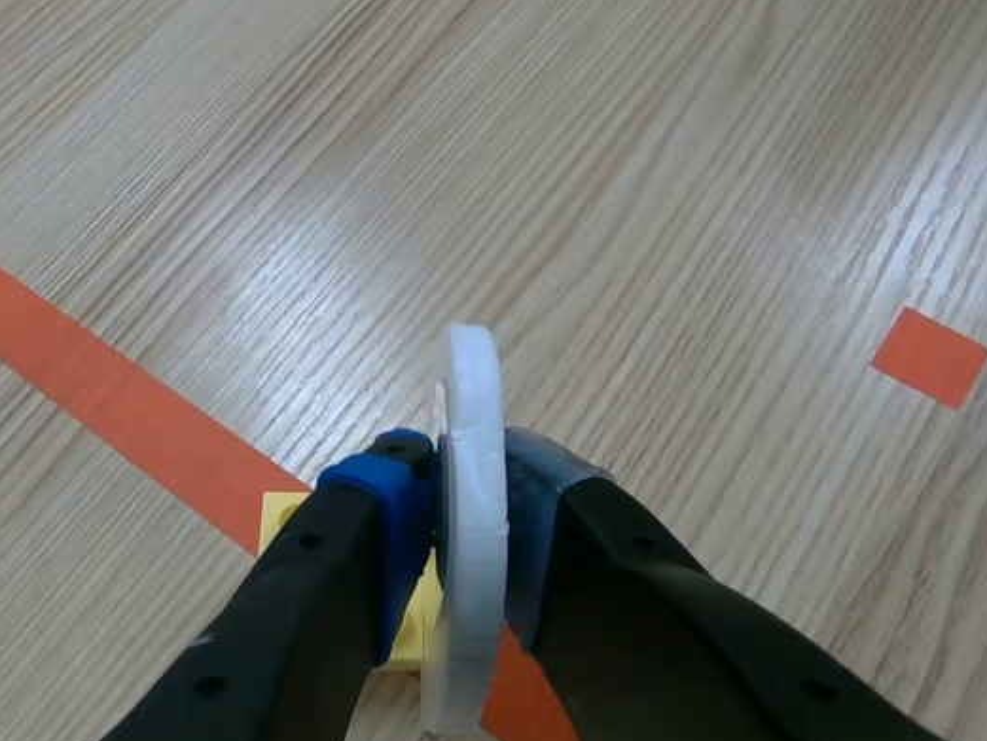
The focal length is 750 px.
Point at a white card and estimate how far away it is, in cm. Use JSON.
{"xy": [468, 514], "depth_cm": 9.1}
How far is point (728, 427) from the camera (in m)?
0.166
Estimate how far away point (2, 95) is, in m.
0.236
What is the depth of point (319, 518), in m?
0.094
